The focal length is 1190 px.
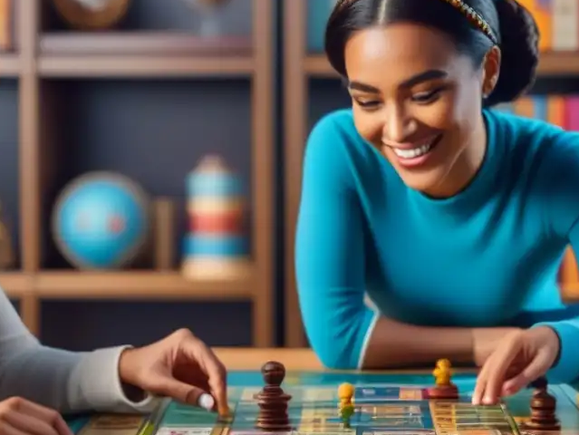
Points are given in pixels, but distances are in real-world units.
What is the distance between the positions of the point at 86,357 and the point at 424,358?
42 centimetres

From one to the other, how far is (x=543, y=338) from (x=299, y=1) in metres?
1.64

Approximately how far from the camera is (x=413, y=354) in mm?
1424

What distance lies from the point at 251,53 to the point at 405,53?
1.54 m

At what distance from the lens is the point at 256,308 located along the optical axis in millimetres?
2740

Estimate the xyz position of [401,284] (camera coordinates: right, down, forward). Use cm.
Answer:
(14, 8, 150)

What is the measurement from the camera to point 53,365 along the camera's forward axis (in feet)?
4.06

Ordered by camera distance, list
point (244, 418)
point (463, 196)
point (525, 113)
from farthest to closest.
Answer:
point (525, 113) > point (463, 196) > point (244, 418)

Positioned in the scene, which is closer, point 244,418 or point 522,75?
point 244,418

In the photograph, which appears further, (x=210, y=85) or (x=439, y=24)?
(x=210, y=85)

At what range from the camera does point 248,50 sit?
274 cm

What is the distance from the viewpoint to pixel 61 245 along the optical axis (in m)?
2.79

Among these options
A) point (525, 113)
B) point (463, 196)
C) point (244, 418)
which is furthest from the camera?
point (525, 113)

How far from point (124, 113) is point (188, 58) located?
0.33m

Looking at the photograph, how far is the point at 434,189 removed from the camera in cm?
141

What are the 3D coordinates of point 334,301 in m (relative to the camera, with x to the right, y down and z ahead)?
(0.06, 0.10, 1.49)

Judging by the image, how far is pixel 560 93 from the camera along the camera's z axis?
2874mm

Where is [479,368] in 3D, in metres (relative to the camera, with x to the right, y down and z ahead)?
(0.23, 0.18, 1.41)

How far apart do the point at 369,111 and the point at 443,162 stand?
112 mm

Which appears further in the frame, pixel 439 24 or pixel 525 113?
pixel 525 113

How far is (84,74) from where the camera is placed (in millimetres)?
2767

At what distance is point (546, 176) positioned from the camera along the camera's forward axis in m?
1.46

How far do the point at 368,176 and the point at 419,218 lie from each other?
0.29 ft
